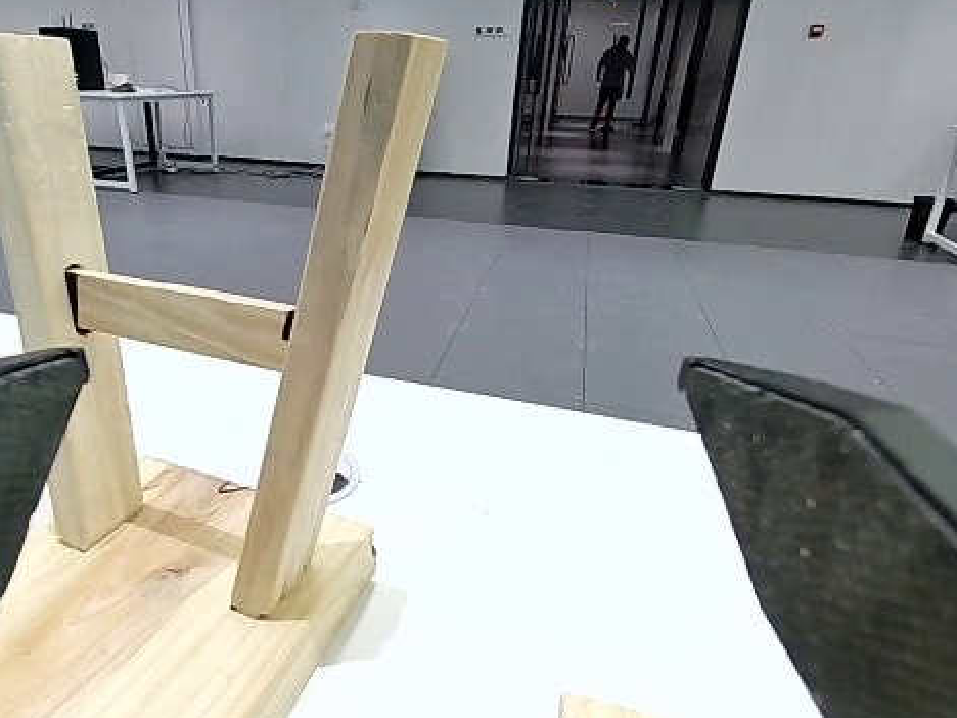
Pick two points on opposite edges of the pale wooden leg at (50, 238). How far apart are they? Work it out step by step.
Physical size ≈ 21.4 cm
Opposite edges: (16, 35), (102, 537)
Size in pixels = √((102 − 16)² + (537 − 35)²) = 509 px
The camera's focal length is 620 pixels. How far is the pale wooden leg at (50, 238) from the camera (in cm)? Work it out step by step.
Distance = focal length × physical size / size in pixels = 620 × 21.4 / 509 = 26.1 cm
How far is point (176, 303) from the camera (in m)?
0.243
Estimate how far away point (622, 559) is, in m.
0.312
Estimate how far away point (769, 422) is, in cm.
7.5
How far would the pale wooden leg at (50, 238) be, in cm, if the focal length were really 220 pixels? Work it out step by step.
Distance = focal length × physical size / size in pixels = 220 × 21.4 / 509 = 9.2 cm
